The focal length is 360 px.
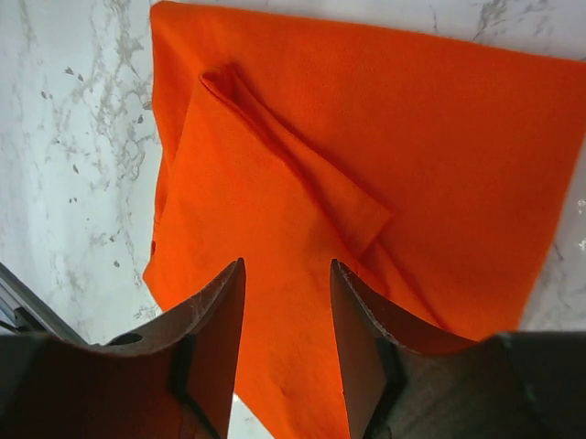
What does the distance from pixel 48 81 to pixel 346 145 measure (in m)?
0.338

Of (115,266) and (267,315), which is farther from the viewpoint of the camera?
(115,266)

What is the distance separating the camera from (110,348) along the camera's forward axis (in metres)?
0.065

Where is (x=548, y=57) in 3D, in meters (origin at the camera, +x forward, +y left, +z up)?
(0.122, -0.088, 0.056)

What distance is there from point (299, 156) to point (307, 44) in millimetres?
53

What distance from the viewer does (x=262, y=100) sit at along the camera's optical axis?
0.184 metres

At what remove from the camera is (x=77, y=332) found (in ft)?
1.445

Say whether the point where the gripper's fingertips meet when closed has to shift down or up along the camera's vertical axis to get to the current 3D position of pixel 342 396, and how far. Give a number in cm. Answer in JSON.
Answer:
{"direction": "down", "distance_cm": 6.8}

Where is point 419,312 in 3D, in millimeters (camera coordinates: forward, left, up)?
(157, -56, -40)

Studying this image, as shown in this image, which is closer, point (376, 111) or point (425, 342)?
point (425, 342)

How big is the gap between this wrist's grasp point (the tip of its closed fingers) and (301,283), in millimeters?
30

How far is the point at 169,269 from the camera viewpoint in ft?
0.801

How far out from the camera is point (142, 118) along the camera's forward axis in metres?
0.276

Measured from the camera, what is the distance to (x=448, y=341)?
0.234ft

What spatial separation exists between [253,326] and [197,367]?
0.421 ft

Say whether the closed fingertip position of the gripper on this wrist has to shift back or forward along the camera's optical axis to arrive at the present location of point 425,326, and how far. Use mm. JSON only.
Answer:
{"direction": "back", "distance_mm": 66}

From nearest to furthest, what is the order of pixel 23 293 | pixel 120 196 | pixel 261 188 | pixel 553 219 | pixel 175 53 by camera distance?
pixel 553 219 → pixel 261 188 → pixel 175 53 → pixel 120 196 → pixel 23 293

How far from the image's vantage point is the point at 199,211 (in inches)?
8.51

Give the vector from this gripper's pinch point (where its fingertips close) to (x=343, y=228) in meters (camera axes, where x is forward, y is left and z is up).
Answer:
(0.015, -0.026, 0.017)

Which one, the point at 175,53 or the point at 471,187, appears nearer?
the point at 471,187

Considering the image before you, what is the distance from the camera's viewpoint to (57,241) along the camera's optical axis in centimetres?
41.7

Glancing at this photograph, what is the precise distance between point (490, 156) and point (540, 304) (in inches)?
2.67

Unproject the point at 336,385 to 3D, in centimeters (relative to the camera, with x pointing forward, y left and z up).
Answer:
(18.0, -2.3, -8.3)

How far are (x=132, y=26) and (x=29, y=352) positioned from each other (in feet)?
0.954

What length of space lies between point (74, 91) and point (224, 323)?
322mm

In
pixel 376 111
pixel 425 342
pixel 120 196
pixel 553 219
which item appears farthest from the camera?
pixel 120 196

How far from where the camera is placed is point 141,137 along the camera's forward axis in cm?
28.2
